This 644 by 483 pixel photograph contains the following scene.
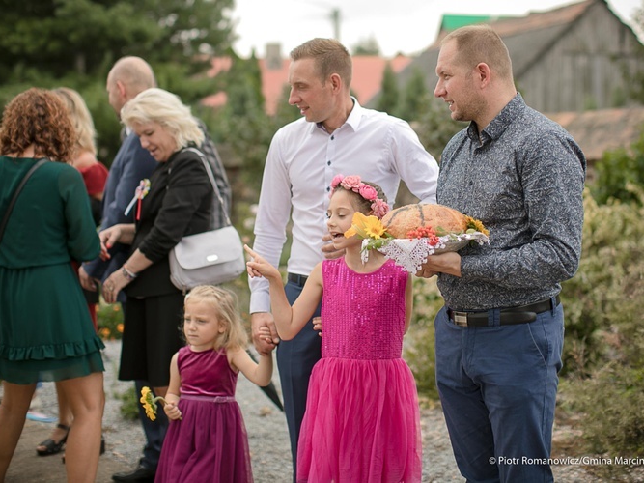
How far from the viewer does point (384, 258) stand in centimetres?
331

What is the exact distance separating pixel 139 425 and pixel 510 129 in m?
4.11

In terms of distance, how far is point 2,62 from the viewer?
55.1 feet

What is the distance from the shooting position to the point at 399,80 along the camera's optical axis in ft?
102

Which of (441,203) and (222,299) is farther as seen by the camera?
(222,299)

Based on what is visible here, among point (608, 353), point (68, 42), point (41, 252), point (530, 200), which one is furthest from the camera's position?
point (68, 42)

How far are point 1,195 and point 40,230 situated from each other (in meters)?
0.26

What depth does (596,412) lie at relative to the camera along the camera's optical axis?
432 cm

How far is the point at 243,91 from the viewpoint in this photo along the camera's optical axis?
1935cm

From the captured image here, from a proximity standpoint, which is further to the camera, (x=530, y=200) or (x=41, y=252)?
(x=41, y=252)

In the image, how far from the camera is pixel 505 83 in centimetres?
290

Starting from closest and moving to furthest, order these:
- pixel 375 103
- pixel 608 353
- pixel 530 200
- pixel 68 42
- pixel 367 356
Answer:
pixel 530 200 → pixel 367 356 → pixel 608 353 → pixel 68 42 → pixel 375 103

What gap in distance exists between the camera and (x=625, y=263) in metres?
6.60

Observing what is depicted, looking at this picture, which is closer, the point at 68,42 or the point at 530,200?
the point at 530,200

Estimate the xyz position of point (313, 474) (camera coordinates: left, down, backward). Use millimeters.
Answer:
(35, 940, -3222)

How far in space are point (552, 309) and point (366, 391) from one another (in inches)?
33.4

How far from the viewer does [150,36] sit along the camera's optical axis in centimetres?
1675

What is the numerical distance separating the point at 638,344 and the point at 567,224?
7.63 ft

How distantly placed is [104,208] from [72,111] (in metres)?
0.74

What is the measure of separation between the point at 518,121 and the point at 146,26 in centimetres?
1483

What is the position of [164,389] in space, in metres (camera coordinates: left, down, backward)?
(0.89, 0.84, -4.52)

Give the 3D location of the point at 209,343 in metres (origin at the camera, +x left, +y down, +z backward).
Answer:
(0.57, 0.52, -4.07)

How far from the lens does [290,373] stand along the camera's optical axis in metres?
3.74
